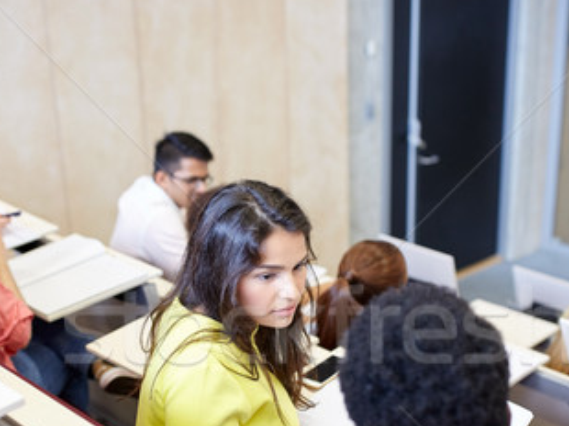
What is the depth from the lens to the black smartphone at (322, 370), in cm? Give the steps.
Opposite edges: (306, 384), (339, 360)
Actual size parallel to the image plane: about 11.8 cm
Size in the image = sqrt((339 - 306)^2 + (384 - 360)^2) = 41 px
Focal length: about 900 px
Distance = focal length * actual size / size in the image = 900 * 11.8 / 41 = 259.0 cm
